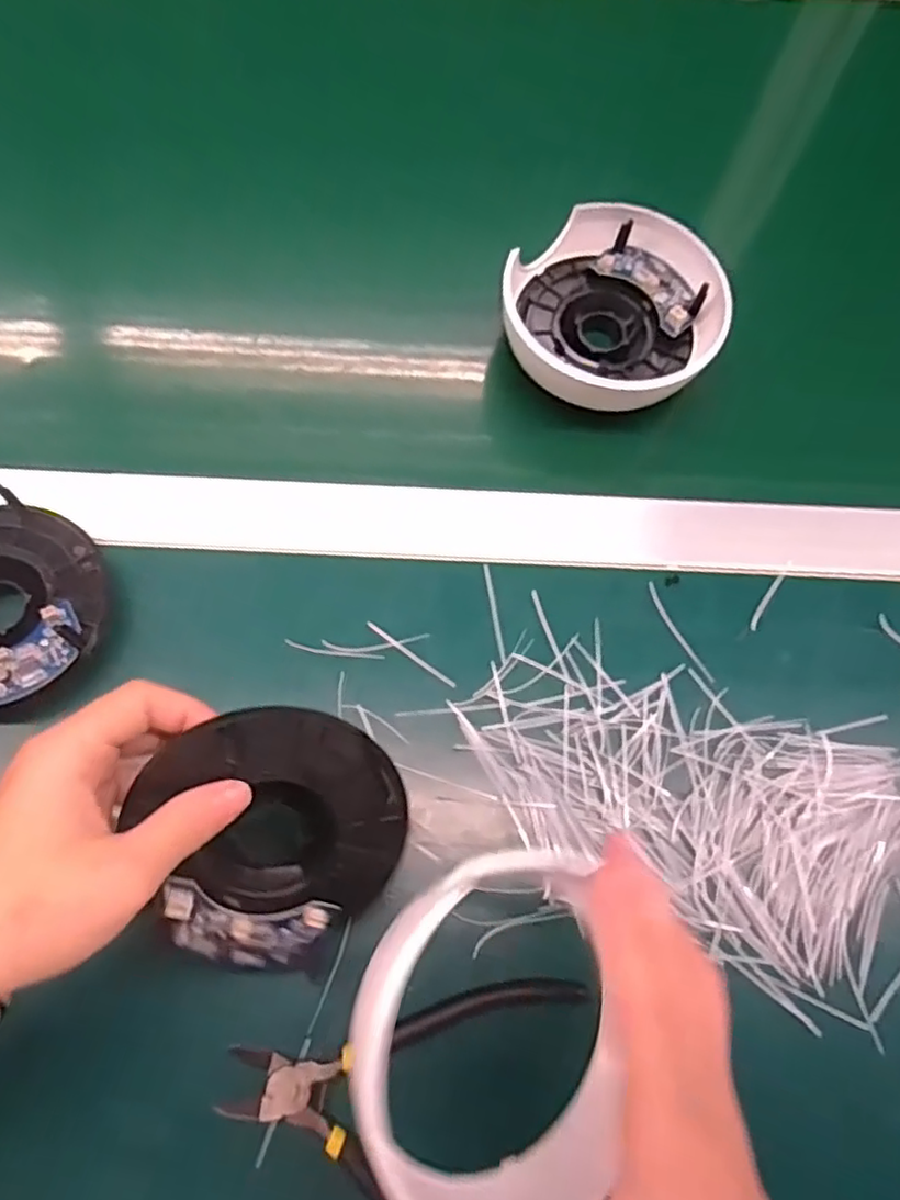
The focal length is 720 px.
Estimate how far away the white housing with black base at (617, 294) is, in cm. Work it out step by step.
Edges: (502, 307), (733, 307)
Physical size ≈ 12.4 cm
Apparent size = 733 − 502 = 231 px
Distance = focal length × physical size ÷ apparent size = 720 × 12.4 ÷ 231 = 38.6 cm
